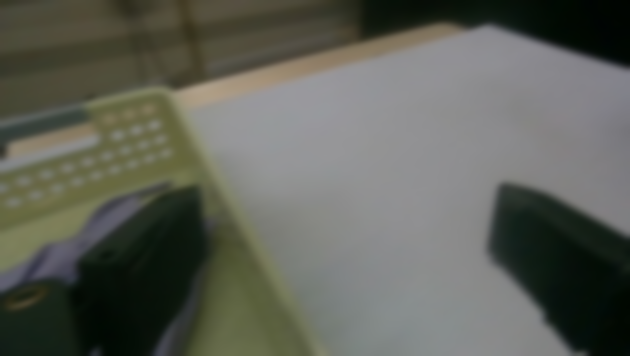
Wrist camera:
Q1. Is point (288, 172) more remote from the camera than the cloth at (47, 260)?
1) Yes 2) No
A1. 1)

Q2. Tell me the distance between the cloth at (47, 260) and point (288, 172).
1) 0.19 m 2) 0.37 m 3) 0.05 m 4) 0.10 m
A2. 1)

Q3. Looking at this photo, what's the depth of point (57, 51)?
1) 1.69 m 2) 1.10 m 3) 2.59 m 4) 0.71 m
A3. 2)

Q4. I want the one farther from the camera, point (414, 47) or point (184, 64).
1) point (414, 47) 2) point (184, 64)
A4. 2)

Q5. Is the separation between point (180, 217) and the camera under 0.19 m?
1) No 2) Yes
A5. 2)

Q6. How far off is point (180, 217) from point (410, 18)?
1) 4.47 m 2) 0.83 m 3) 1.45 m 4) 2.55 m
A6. 3)

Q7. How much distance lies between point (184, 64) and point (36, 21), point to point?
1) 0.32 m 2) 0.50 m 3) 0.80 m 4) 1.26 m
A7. 2)

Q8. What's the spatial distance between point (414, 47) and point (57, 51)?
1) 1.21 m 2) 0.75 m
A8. 1)

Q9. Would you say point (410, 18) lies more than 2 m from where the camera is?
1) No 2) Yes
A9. 1)

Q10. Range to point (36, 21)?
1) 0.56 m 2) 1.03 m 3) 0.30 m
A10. 2)

